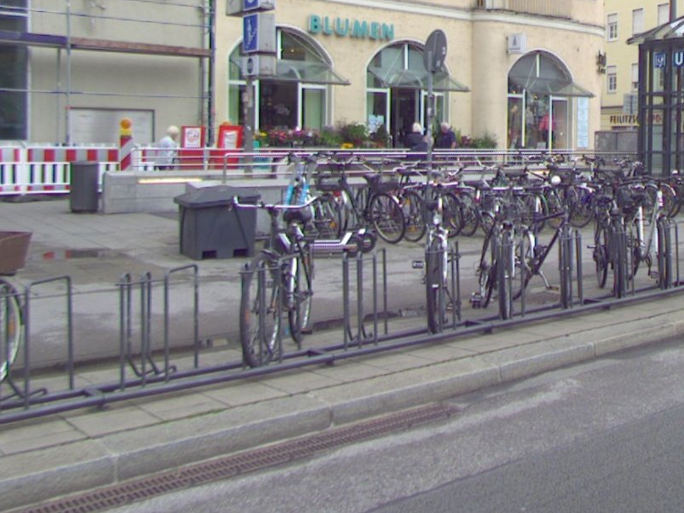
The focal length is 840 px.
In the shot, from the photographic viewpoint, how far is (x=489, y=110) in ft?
80.9

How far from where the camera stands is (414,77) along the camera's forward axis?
951 inches

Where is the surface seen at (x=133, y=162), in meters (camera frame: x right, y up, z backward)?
(-3.66, 1.65, -15.90)

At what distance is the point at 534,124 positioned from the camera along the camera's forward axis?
31.5 metres

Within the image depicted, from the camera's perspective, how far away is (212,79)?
19.7 meters

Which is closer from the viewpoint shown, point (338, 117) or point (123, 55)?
point (123, 55)

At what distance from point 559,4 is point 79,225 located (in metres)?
17.9

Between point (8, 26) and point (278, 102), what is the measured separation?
10907 millimetres

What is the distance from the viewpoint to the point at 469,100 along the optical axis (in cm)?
2481

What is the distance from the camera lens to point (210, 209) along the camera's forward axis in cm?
1030

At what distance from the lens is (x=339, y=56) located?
22390mm

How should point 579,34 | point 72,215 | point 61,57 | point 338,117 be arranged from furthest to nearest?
point 579,34 → point 338,117 → point 61,57 → point 72,215

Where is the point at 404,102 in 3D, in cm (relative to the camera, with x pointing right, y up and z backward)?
(211, 497, -2806)

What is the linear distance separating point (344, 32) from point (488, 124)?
209 inches

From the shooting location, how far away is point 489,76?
2453 cm

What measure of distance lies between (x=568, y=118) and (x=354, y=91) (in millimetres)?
7967

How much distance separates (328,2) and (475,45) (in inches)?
197

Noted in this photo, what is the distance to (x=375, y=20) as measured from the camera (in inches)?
892

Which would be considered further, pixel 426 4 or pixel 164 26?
pixel 426 4

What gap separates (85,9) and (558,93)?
47.0ft

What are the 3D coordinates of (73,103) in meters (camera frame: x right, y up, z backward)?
(-5.73, 3.25, -19.29)

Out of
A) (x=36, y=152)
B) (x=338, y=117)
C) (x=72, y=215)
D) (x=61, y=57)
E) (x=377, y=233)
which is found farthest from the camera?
(x=338, y=117)

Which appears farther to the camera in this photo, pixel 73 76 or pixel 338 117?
pixel 338 117
